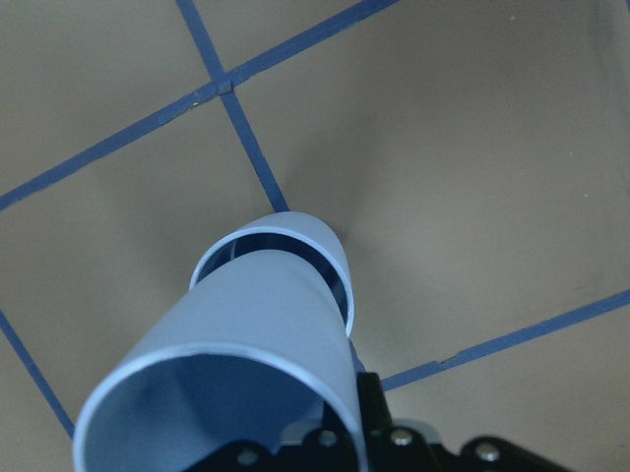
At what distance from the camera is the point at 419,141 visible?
0.954 feet

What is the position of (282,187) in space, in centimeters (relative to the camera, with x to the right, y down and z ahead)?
(-2.4, -3.3, 30.7)

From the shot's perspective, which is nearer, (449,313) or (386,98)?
(386,98)

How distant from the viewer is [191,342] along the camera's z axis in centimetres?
12.0

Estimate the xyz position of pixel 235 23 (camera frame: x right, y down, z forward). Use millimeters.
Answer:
(-51, -133, 286)

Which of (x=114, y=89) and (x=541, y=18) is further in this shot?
(x=114, y=89)

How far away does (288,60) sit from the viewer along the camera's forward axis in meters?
0.288

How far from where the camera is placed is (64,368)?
14.14 inches

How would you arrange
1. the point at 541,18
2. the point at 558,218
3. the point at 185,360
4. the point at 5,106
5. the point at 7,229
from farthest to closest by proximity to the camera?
1. the point at 7,229
2. the point at 5,106
3. the point at 558,218
4. the point at 541,18
5. the point at 185,360

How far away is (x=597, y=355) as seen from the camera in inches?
12.27

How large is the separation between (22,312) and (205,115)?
213 mm

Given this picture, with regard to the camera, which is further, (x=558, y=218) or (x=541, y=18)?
(x=558, y=218)

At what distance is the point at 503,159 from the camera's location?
0.945 ft

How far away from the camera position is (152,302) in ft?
1.108

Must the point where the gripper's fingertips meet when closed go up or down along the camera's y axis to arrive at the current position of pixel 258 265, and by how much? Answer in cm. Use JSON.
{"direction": "up", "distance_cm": 4.6}

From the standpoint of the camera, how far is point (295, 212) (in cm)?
30.2

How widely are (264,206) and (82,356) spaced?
191 millimetres

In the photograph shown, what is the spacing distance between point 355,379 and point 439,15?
225 millimetres

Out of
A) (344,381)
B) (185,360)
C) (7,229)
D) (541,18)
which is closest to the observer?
(344,381)

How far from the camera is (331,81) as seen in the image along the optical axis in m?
0.288

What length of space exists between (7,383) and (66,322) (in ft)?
0.271

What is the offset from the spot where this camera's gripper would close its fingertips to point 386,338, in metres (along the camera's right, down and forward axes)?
(0.037, 0.015, 0.165)

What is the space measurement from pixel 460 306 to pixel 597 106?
0.150m

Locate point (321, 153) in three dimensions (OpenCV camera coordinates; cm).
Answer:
(0.3, -5.4, 29.9)

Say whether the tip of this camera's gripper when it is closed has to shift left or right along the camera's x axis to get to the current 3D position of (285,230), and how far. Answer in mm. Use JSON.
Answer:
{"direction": "left", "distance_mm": 27}

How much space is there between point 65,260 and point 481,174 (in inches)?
11.78

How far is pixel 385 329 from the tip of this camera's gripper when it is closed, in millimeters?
167
